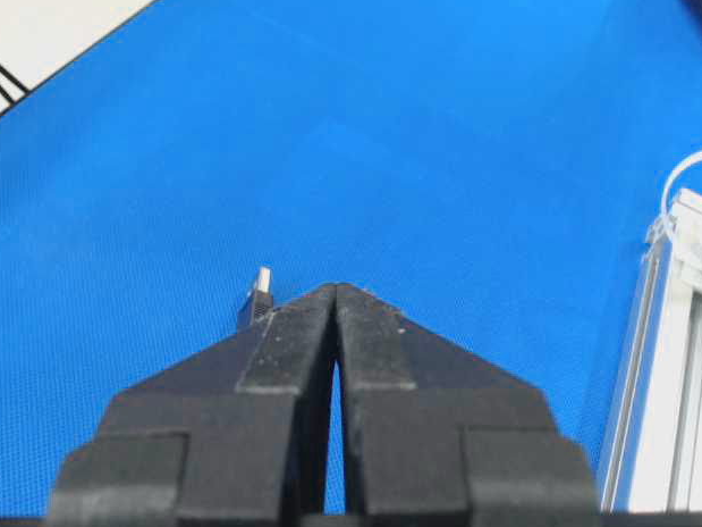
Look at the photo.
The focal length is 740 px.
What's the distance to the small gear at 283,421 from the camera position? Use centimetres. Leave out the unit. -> not found
